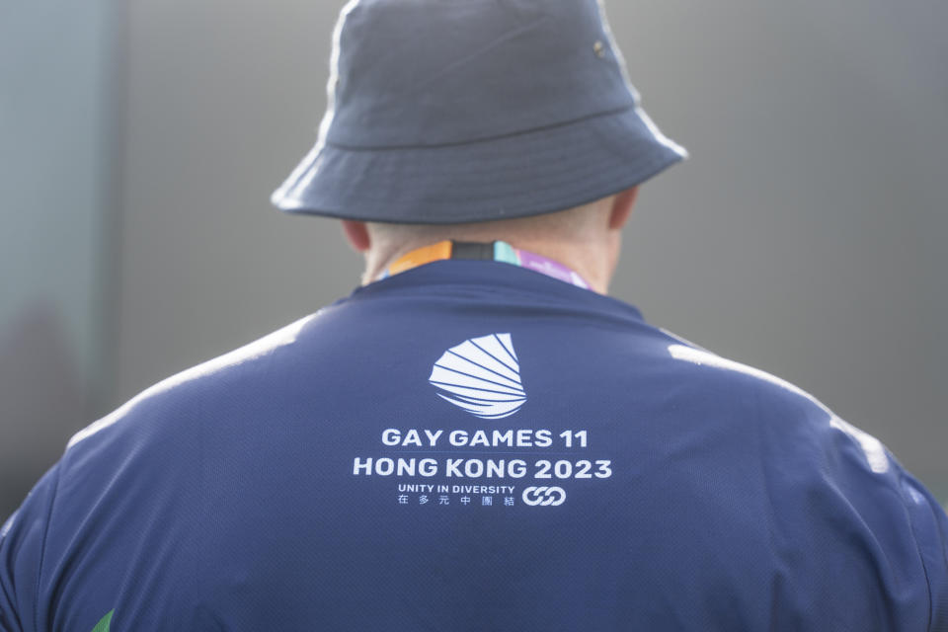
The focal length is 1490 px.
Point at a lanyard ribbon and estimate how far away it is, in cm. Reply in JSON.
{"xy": [485, 255], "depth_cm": 102.8}
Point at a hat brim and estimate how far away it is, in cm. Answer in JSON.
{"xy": [482, 175], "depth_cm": 103.5}
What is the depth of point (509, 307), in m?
0.971
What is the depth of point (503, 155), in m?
1.045
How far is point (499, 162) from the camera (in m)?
1.039
